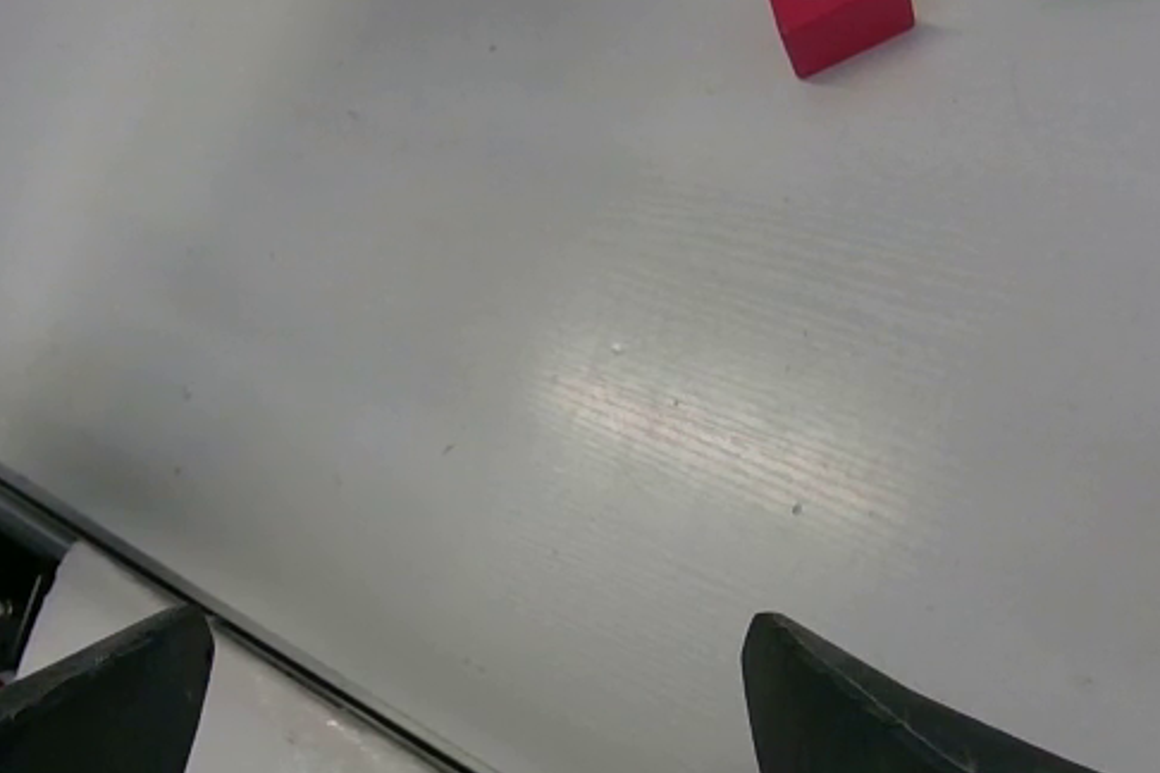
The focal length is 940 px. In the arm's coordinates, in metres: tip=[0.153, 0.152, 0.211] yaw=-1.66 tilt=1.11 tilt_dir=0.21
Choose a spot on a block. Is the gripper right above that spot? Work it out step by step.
Block: pixel (838, 10)
Going straight down, the gripper lands at: (785, 647)
Error right in the image ≈ 0.035 m
Error up in the image ≈ 0.209 m
Image right, in the arm's axes = (cos(yaw), sin(yaw)) = (cos(-1.66), sin(-1.66)) = (-0.089, -0.996)
Image up, in the arm's axes = (-sin(yaw), cos(yaw)) = (0.996, -0.089)
Move = error right × image right + error up × image up = 0.035 × (-0.089, -0.996) + 0.209 × (0.996, -0.089) = (0.205, -0.053) m
New position = tip + move = (0.153, 0.152) + (0.205, -0.053) = (0.358, 0.099) m
Distance to move = √(0.205² + (-0.053)²) = 0.212 m
Lined up (within 0.02 m)? 0.212 ≥ 0.02, so no
